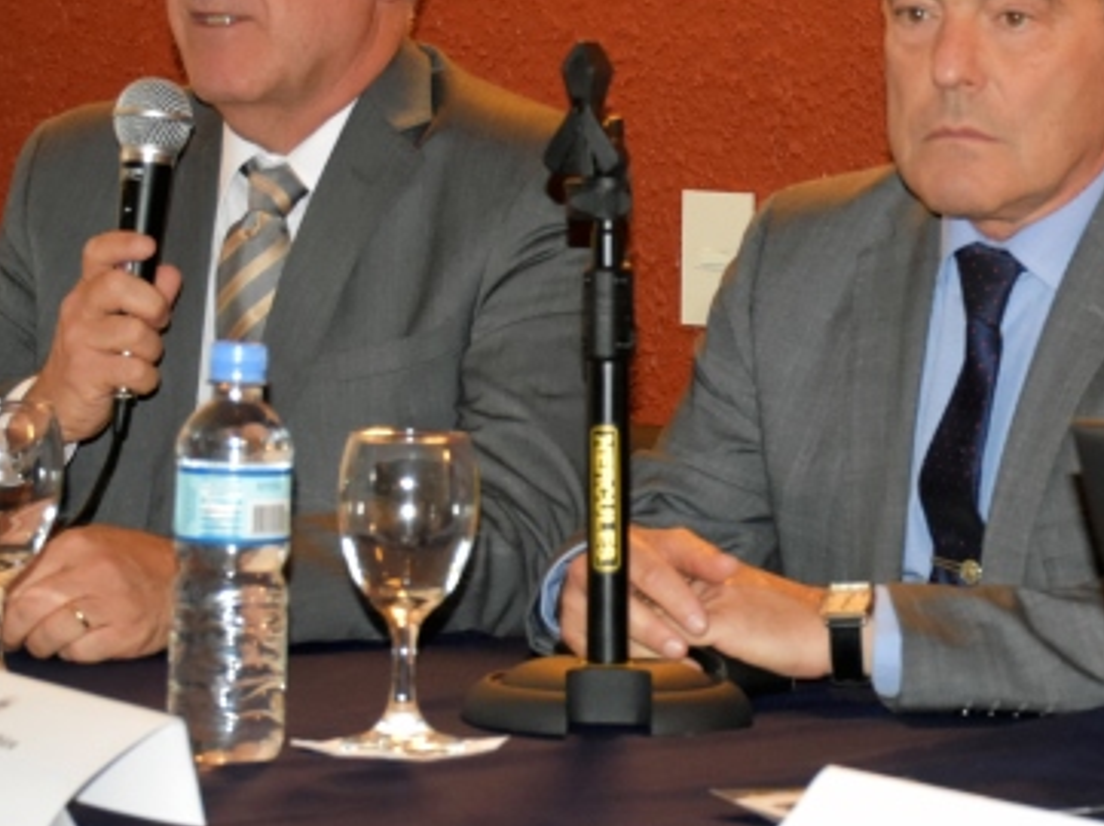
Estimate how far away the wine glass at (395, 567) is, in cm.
239.3
